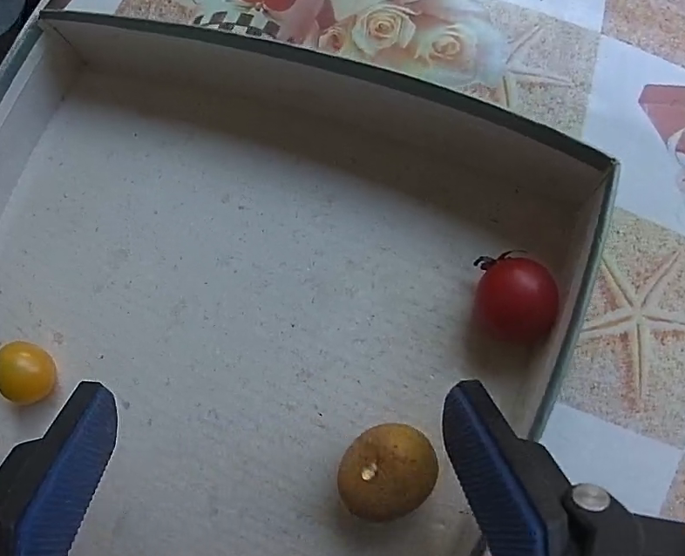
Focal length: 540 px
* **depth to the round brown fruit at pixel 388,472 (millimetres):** 131
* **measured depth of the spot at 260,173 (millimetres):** 170
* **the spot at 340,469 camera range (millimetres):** 139
